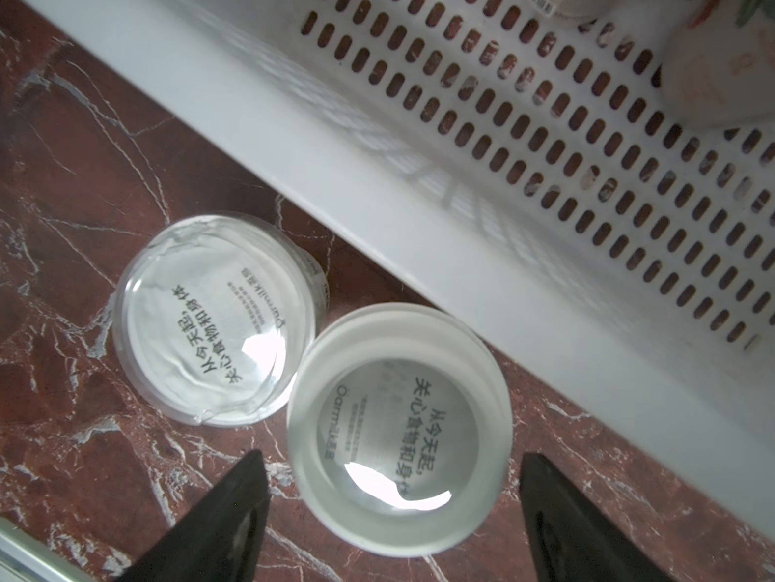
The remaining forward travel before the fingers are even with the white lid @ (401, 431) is 1.2 cm.
